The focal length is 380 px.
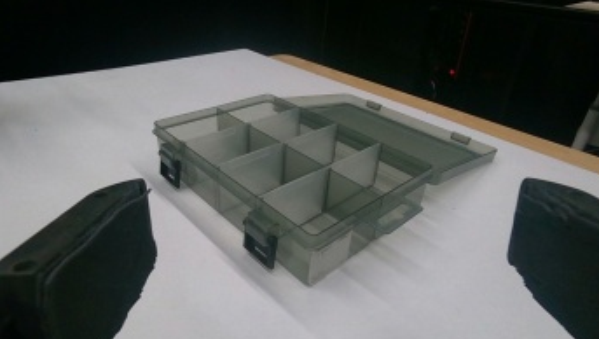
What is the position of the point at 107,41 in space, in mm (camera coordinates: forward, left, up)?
(955, 489, 327)

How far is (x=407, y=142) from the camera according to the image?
0.399 metres

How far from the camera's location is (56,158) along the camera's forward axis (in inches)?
13.50

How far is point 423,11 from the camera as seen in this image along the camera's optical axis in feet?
4.816

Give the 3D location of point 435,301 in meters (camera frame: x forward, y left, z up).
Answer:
(0.227, -0.081, -0.079)

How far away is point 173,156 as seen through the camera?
0.296 m

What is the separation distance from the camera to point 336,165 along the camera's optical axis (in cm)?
27.9

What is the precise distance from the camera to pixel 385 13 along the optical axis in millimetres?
1556

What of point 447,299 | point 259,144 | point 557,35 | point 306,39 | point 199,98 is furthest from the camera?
point 557,35

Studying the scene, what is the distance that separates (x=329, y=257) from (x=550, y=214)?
16.5cm

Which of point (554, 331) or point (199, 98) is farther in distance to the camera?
point (199, 98)

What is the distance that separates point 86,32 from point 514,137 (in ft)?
3.115

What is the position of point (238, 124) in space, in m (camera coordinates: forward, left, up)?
(0.324, 0.052, 0.038)

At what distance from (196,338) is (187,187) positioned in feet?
0.472

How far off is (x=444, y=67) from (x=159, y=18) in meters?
1.425

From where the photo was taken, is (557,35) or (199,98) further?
(557,35)

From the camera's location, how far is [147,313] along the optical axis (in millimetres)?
205

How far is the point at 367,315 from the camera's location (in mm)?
215

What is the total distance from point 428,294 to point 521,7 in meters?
1.014

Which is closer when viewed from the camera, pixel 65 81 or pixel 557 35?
pixel 65 81

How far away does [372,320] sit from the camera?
212mm

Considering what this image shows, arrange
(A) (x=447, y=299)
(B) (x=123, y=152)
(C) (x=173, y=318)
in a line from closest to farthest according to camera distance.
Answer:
1. (C) (x=173, y=318)
2. (A) (x=447, y=299)
3. (B) (x=123, y=152)

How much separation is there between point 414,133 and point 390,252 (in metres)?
0.198
